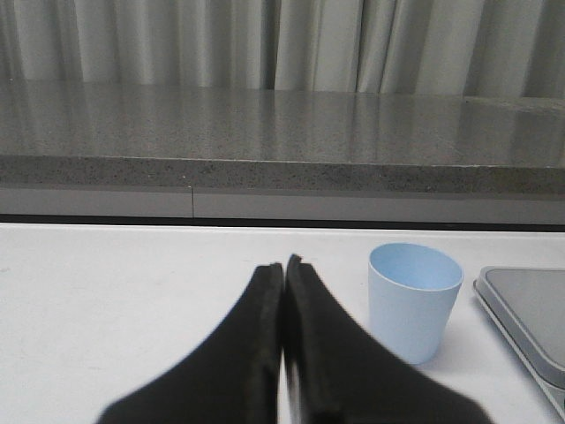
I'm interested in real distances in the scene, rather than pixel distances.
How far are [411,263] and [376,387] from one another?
0.356m

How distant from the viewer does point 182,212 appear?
59.3 centimetres

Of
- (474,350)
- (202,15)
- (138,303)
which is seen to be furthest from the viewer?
(202,15)

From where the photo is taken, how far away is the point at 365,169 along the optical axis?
56.7 cm

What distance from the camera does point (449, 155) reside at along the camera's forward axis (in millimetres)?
608

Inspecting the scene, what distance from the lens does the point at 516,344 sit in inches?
14.57

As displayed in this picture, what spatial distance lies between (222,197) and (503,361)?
37.2 cm

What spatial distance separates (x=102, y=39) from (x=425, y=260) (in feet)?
3.335

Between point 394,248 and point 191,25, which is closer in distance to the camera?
point 394,248

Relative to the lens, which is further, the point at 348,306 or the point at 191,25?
the point at 191,25

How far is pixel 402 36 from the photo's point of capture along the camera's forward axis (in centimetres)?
110.7

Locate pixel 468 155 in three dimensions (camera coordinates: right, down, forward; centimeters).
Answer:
(25.8, -5.1, 60.7)

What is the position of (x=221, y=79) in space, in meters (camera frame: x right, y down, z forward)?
(-0.166, -0.303, 1.161)

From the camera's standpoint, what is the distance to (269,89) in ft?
3.799

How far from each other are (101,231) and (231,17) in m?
0.741

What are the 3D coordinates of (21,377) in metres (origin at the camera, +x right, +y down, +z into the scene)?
(-0.204, 0.144, 0.340)

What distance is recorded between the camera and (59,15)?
42.88 inches

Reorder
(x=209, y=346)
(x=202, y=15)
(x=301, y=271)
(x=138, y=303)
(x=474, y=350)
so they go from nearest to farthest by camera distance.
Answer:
1. (x=209, y=346)
2. (x=301, y=271)
3. (x=474, y=350)
4. (x=138, y=303)
5. (x=202, y=15)

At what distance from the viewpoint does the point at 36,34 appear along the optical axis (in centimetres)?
107.0

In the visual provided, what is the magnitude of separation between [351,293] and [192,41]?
870 millimetres

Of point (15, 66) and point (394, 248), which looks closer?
point (394, 248)

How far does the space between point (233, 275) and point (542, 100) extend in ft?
3.365

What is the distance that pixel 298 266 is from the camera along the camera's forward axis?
0.387 ft
